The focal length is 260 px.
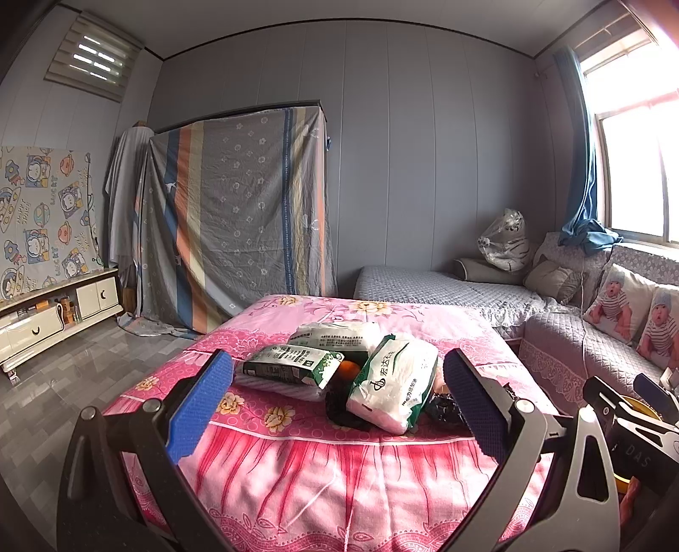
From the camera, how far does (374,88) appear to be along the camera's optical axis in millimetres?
1834

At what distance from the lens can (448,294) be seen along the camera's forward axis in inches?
55.32

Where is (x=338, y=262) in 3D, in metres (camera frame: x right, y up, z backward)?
(-0.009, 0.111, -2.167)

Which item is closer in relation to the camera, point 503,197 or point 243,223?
point 243,223

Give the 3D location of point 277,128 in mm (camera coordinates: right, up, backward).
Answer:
(-409, 966, -1488)

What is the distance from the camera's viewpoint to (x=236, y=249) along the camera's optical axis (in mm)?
1661

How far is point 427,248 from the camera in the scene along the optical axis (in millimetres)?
2095

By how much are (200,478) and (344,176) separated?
6.933ft

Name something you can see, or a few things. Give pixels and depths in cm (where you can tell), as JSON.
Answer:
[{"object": "sheet-draped wardrobe", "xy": [238, 221], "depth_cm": 162.7}, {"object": "pink floral cloth", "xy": [340, 480], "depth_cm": 21.3}, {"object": "white low cabinet", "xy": [55, 319]}]

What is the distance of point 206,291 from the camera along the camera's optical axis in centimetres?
169.1

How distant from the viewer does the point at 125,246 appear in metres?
1.732

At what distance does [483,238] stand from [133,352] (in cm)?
268.1

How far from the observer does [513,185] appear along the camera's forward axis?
1.894 metres

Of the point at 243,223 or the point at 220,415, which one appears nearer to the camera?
the point at 220,415

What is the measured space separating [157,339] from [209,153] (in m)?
1.405

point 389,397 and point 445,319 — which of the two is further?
point 445,319

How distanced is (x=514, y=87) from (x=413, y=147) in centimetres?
145.1

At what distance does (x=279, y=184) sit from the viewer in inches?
61.55
